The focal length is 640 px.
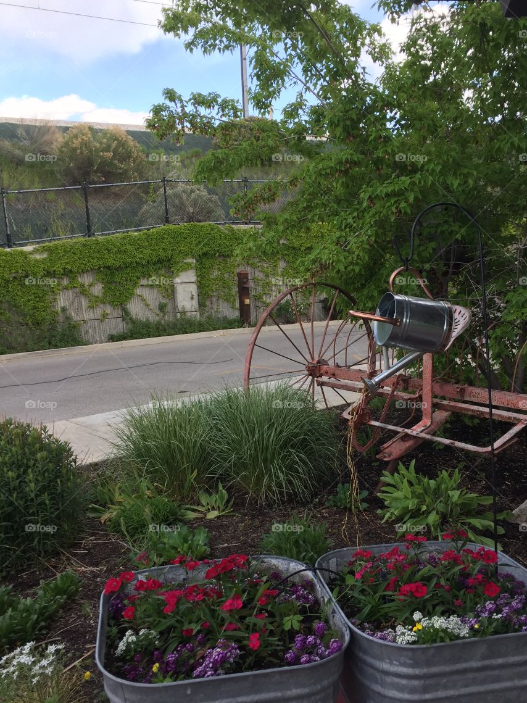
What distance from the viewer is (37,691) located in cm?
232

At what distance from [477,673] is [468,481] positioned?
9.52ft

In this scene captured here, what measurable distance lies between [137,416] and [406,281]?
220 centimetres

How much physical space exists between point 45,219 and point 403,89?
14242mm

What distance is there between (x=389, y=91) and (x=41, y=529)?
155 inches

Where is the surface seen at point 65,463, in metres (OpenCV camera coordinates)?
(-1.22, 0.69, 3.96)

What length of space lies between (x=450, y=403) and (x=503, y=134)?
6.89ft

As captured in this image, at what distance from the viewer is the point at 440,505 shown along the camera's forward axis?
3.77m

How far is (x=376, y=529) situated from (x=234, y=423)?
122 cm

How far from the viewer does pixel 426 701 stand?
182 cm

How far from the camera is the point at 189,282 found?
55.2 ft

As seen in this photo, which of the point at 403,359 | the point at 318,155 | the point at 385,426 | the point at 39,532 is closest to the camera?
the point at 403,359

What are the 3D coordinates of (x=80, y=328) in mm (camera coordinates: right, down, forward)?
(-4296, -532, 15122)

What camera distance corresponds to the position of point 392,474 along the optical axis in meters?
4.35

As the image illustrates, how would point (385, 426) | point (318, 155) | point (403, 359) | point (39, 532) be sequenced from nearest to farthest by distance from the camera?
1. point (403, 359)
2. point (39, 532)
3. point (385, 426)
4. point (318, 155)

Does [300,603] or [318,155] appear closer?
[300,603]

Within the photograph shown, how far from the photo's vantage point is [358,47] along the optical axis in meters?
5.91

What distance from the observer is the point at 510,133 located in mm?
4792

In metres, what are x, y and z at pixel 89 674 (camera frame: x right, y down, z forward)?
(-0.69, 1.28, 2.52)

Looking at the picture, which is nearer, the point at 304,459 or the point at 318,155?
the point at 304,459

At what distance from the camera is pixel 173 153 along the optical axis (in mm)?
26269

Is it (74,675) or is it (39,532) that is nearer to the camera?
(74,675)

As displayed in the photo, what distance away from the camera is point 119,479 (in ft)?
14.6
